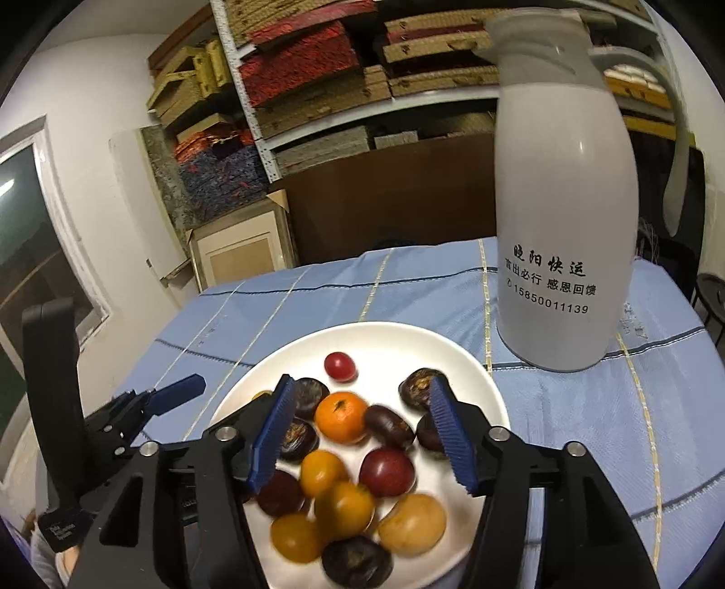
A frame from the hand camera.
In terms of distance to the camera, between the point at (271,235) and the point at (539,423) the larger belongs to the point at (271,235).
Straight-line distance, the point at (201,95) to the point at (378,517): 62 in.
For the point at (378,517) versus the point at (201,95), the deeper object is the point at (201,95).
